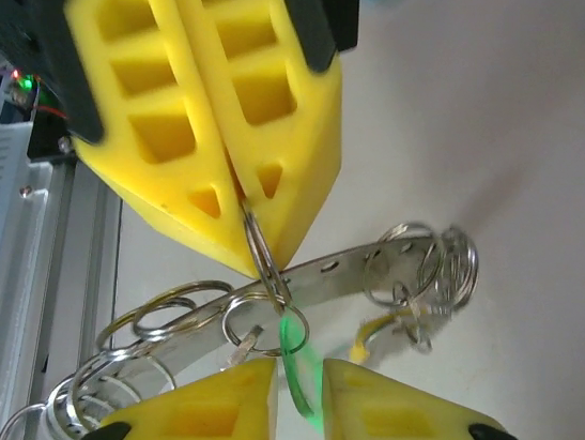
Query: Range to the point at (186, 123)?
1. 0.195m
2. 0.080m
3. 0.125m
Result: 2
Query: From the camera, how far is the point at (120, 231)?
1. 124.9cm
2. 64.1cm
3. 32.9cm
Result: 3
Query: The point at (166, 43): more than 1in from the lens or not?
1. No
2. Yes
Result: 2
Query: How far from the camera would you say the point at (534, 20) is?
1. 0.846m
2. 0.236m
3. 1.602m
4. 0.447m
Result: 4
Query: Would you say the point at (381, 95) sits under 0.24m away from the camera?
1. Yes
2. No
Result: 2
